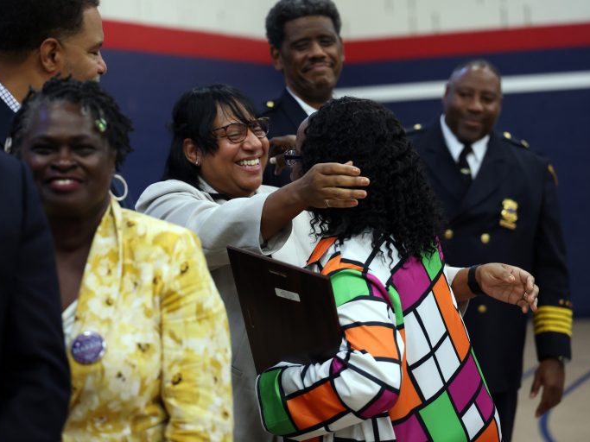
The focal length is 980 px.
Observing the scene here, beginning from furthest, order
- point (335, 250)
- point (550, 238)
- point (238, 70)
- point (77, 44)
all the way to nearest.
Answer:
point (238, 70), point (550, 238), point (77, 44), point (335, 250)

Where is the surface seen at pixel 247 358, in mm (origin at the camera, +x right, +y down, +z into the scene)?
(-119, 345, 2467)

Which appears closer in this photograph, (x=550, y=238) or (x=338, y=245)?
(x=338, y=245)

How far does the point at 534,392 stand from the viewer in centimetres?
396

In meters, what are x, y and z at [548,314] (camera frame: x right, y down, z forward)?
(1.00, 0.37, 3.92)

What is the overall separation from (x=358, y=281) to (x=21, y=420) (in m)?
0.76

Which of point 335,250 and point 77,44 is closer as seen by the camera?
point 335,250

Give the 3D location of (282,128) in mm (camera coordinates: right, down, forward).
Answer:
(-43, -333, 3527)

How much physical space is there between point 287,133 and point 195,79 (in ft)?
15.3

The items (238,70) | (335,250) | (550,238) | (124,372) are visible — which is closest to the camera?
(124,372)

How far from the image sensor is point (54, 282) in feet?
5.46

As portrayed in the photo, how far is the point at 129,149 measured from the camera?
6.64 feet

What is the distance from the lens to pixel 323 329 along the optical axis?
2069 millimetres

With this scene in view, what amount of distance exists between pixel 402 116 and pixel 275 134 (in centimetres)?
586

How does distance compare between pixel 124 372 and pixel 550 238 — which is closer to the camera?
pixel 124 372

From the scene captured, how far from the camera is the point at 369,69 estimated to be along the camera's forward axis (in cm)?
926

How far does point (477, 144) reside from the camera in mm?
4457

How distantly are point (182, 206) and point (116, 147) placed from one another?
21.3 inches

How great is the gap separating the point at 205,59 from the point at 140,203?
5.70m

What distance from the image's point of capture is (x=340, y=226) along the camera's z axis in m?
2.17

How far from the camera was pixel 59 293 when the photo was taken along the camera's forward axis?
1.68 meters

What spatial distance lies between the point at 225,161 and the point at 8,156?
1.04 m

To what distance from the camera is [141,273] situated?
1811 mm
